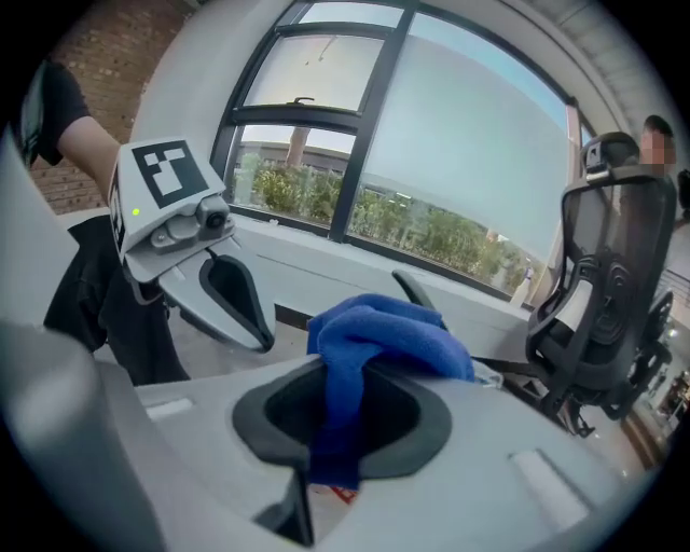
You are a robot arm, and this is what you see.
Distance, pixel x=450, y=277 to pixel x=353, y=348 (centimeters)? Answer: approximately 100.6cm
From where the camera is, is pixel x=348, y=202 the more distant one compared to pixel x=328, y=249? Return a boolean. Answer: true
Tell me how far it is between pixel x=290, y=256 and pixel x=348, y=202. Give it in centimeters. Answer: approximately 39.9cm
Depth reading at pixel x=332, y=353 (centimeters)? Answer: approximately 8.7cm
